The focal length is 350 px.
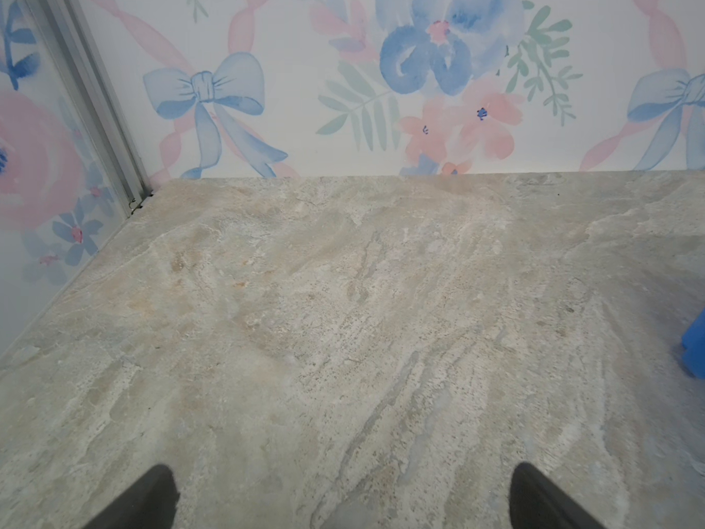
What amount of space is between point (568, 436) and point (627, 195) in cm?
30.3

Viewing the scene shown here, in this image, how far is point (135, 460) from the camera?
0.182 m

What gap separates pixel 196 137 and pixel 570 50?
0.436 meters

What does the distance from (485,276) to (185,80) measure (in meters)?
0.382

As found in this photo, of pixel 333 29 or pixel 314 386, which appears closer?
pixel 314 386

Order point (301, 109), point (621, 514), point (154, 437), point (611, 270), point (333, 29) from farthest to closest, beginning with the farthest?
1. point (301, 109)
2. point (333, 29)
3. point (611, 270)
4. point (154, 437)
5. point (621, 514)

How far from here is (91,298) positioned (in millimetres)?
283

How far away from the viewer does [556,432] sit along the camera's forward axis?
189 millimetres

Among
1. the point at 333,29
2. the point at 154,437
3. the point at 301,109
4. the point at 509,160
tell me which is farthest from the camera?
the point at 509,160

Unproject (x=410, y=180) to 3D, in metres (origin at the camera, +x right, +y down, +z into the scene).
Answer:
(0.069, -0.092, 0.422)

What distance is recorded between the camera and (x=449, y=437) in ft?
0.616

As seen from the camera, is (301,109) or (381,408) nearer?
(381,408)

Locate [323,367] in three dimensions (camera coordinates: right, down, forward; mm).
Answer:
(-19, 64, 225)

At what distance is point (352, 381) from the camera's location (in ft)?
0.709

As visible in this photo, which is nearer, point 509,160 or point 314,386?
point 314,386

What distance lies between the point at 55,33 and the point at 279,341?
1.254 feet

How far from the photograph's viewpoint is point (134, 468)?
0.587 feet

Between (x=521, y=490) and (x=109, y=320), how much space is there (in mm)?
293

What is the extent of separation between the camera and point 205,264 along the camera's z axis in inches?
12.36

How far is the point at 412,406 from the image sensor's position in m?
0.203

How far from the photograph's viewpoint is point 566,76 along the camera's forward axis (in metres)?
0.399

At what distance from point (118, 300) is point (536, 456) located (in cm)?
31.4

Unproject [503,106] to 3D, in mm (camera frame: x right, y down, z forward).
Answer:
(174, -169, 416)
